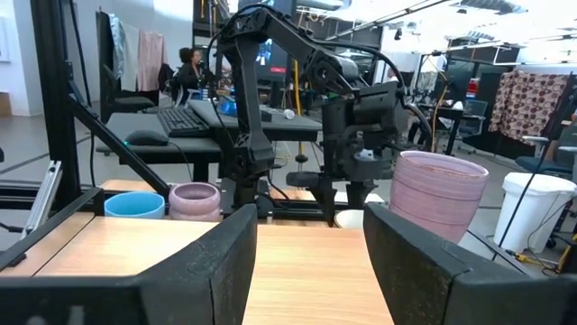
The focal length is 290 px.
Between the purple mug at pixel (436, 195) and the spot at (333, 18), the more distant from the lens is the spot at (333, 18).
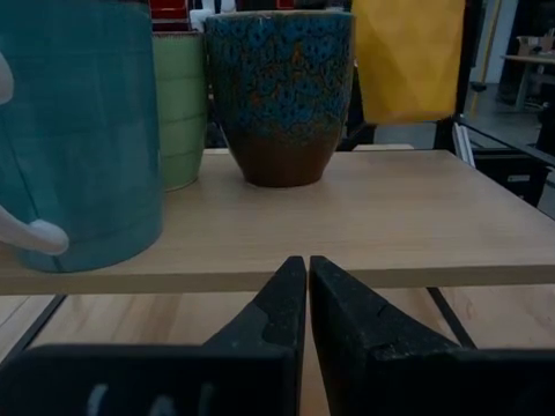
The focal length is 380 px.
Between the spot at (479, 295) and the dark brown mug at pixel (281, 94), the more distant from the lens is the spot at (479, 295).
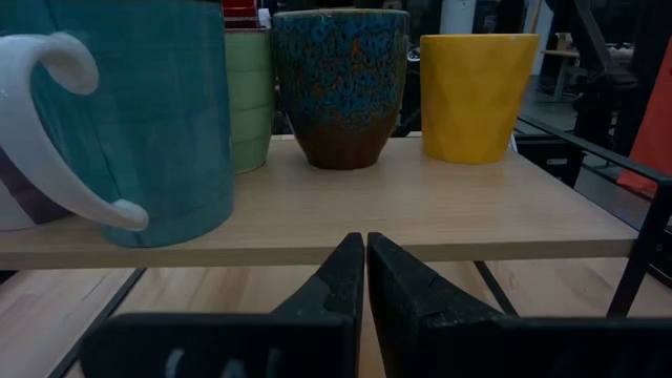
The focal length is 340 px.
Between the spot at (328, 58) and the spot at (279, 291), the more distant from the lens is the spot at (279, 291).
